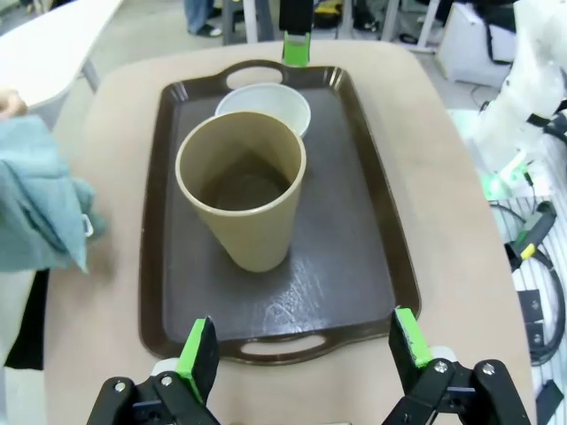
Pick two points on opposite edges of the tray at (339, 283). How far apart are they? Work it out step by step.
Real size ≈ 29.1 cm
Edges: (144, 212), (396, 212)
Apparent size = 396 - 144 = 252 px
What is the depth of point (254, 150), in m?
0.262
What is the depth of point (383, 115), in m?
0.456
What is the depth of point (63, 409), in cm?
26.5
